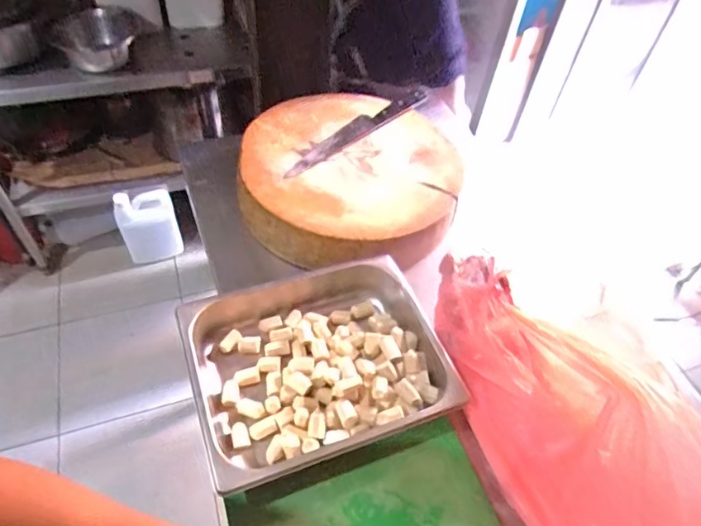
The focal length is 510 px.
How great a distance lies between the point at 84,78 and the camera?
1358 mm

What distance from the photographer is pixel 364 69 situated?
1.16m

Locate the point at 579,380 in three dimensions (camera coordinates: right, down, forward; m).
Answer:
(0.266, 0.136, 0.591)

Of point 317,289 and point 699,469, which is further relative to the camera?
point 317,289

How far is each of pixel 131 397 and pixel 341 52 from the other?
3.803ft

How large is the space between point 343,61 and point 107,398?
3.891 ft

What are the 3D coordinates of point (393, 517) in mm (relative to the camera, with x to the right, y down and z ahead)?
(50, 295, 591)

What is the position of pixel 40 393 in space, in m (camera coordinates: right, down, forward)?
(-0.927, 0.390, 1.525)

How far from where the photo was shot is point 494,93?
224.8 cm

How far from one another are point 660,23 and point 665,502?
2200 millimetres

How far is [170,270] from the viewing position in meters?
1.82

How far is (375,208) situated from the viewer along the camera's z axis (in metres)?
0.81

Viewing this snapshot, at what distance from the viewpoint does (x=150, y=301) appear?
5.803 ft

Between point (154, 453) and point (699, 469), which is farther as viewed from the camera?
point (154, 453)

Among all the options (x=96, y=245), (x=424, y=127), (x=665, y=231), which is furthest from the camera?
(x=665, y=231)

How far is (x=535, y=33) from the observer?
2.04 meters

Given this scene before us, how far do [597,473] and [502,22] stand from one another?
1.46 metres

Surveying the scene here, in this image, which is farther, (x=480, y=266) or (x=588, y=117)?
(x=588, y=117)

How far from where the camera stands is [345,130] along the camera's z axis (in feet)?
2.98

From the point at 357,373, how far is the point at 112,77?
1.13 meters

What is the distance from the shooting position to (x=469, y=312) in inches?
27.70

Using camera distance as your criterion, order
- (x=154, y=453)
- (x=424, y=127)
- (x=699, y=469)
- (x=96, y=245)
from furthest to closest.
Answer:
(x=96, y=245)
(x=154, y=453)
(x=424, y=127)
(x=699, y=469)

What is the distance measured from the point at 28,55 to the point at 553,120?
199.8 centimetres
